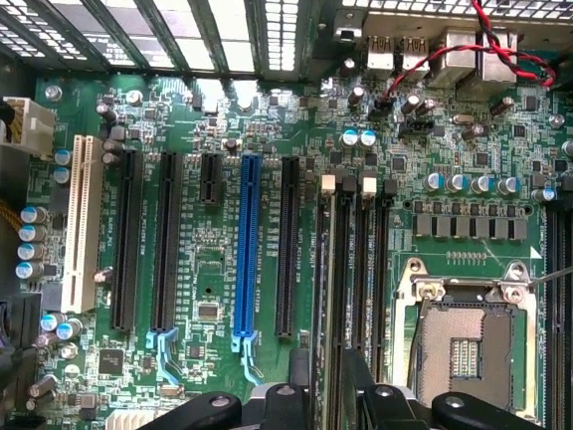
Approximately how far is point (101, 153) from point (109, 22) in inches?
2.50

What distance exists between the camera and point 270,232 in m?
0.205

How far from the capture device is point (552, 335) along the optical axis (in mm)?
202

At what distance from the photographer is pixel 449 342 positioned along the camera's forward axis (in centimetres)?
20.1

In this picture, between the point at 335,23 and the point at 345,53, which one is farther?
the point at 345,53

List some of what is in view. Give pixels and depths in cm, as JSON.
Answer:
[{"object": "CPU socket", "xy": [466, 343], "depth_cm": 20.1}]

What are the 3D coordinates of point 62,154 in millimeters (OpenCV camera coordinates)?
(-112, -30, 197)

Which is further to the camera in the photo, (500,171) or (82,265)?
(500,171)

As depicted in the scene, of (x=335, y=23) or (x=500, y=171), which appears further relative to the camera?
(x=500, y=171)

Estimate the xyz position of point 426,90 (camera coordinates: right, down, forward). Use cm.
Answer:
(7.6, -6.8, 21.0)

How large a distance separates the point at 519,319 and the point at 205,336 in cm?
16.6

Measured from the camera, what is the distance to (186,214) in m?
0.205

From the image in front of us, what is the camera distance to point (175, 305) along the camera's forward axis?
0.662 ft

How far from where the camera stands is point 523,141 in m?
0.210

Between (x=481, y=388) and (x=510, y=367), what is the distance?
0.019m

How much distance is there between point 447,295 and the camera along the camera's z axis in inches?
7.99

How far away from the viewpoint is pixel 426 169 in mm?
208

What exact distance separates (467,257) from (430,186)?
4.3 cm
